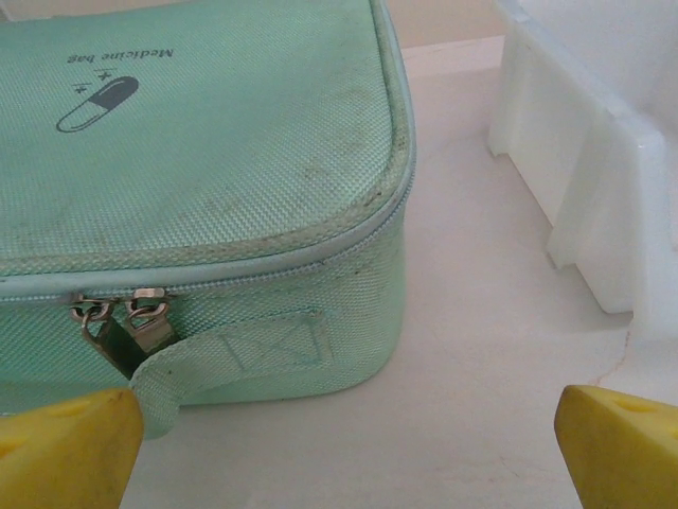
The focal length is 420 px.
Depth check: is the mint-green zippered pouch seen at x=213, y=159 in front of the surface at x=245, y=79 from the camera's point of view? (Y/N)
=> Y
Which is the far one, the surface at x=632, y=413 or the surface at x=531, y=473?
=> the surface at x=531, y=473
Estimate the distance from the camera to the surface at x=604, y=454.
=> 0.077 m
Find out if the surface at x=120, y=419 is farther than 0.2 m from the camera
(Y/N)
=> N
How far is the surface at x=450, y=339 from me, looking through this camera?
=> 0.176 m
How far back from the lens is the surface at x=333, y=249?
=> 0.105 m
